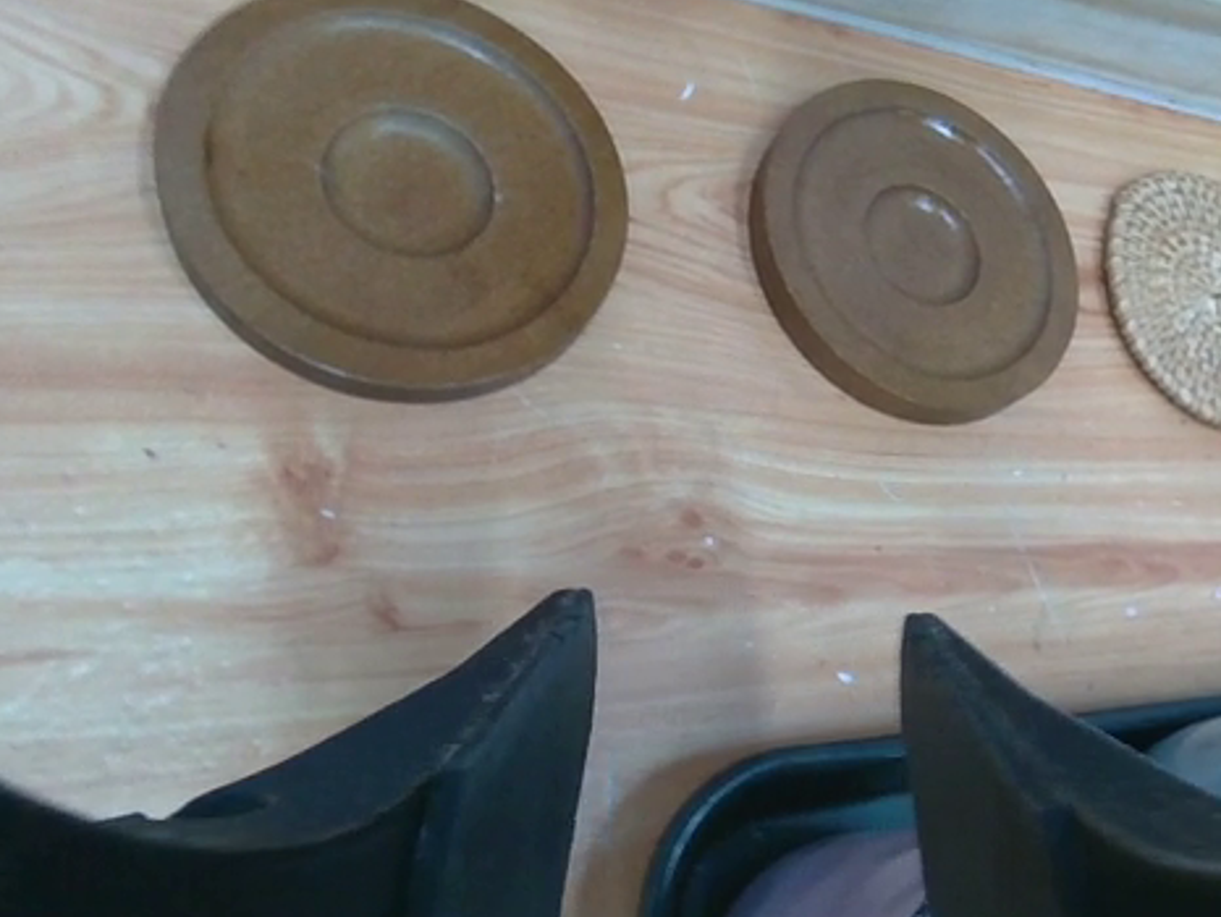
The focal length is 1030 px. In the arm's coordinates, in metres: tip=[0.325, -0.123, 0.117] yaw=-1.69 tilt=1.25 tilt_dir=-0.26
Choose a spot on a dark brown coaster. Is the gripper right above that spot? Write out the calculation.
Dark brown coaster: at (394, 192)
Where the gripper would land: (575, 715)
Error right in the picture ≈ -0.059 m
Error up in the picture ≈ 0.119 m
Picture right, in the arm's axes = (cos(yaw), sin(yaw)) = (cos(-1.69), sin(-1.69)) = (-0.119, -0.993)
Picture up, in the arm's axes = (-sin(yaw), cos(yaw)) = (0.993, -0.119)
Move = error right · picture right + error up · picture up = -0.059 · (-0.119, -0.993) + 0.119 · (0.993, -0.119) = (0.125, 0.044) m
New position = tip + move = (0.325, -0.123) + (0.125, 0.044) = (0.450, -0.079) m
Distance to move = √(0.125² + 0.044²) = 0.133 m
Lined up (within 0.02 m)? 0.133 ≥ 0.02, so no
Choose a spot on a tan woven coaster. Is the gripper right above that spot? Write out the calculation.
Tan woven coaster: at (1209, 297)
Where the gripper would land: (575, 715)
Error right in the picture ≈ 0.210 m
Error up in the picture ≈ 0.160 m
Picture right, in the arm's axes = (cos(yaw), sin(yaw)) = (cos(-1.69), sin(-1.69)) = (-0.119, -0.993)
Picture up, in the arm's axes = (-sin(yaw), cos(yaw)) = (0.993, -0.119)
Move = error right · picture right + error up · picture up = 0.210 · (-0.119, -0.993) + 0.160 · (0.993, -0.119) = (0.134, -0.228) m
New position = tip + move = (0.325, -0.123) + (0.134, -0.228) = (0.459, -0.351) m
Distance to move = √(0.134² + (-0.228)²) = 0.264 m
Lined up (within 0.02 m)? 0.264 ≥ 0.02, so no
